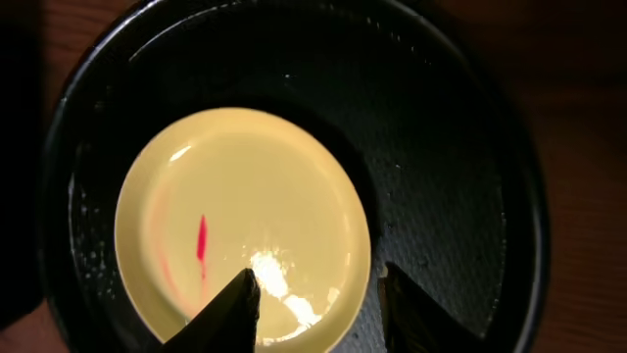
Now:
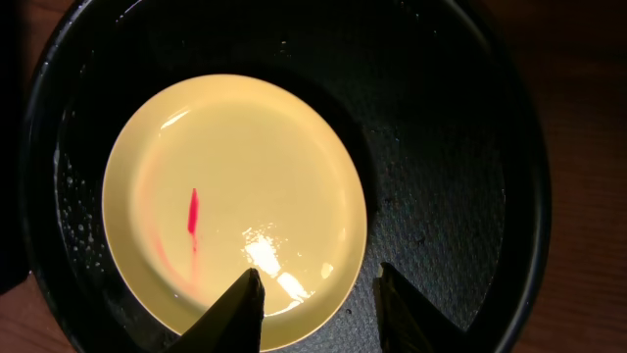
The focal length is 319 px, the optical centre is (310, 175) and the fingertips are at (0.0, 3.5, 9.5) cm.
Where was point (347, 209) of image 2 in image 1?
[351, 234]
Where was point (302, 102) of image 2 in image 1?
[304, 132]
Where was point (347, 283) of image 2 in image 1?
[353, 308]
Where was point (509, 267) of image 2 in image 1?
[513, 290]
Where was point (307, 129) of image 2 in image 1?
[310, 158]
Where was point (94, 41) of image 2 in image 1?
[110, 78]
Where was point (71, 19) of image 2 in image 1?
[88, 58]
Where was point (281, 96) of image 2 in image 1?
[284, 126]
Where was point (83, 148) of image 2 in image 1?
[98, 178]
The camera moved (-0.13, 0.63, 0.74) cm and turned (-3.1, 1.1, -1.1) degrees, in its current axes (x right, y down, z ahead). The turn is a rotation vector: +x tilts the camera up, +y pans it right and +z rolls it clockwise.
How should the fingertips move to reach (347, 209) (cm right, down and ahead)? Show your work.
Match in image 1: (351, 234)
Lens distortion: small
With the camera's turn undone = (351, 234) rotated by (3.1, -1.1, 1.1) degrees = (344, 217)
Shift in y = 217 − 209 = 8 px, too small to triangulate
Depth ≈ 20.1 cm
Right of the camera = (x − centre x) × depth / focal length = (347 − 310) × 20.1 / 319 = 2.3 cm
Down from the camera = (y − centre y) × depth / focal length = (209 − 175) × 20.1 / 319 = 2.1 cm
Offset = (right, down, depth) − fingertips = (2.3, 2.1, 20.1) − (0.0, 3.5, 9.5) = (2.3, -1.4, 10.6) cm
Would closing now pinch that exact spot? no
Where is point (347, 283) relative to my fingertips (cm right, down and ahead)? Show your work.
Match in image 1: (353, 308)
Lens distortion: small
With the camera's turn undone = (353, 308) rotated by (3.1, -1.1, 1.1) degrees = (344, 289)
Shift in y = 289 − 283 = 6 px, too small to triangulate
Depth ≈ 19.8 cm
Right of the camera = (x − centre x) × depth / focal length = (347 − 310) × 19.8 / 319 = 2.3 cm
Down from the camera = (y − centre y) × depth / focal length = (283 − 175) × 19.8 / 319 = 6.7 cm
Offset = (right, down, depth) − fingertips = (2.3, 6.7, 19.8) − (0.0, 3.5, 9.5) = (2.3, 3.2, 10.3) cm
Would closing now pinch that exact spot? no
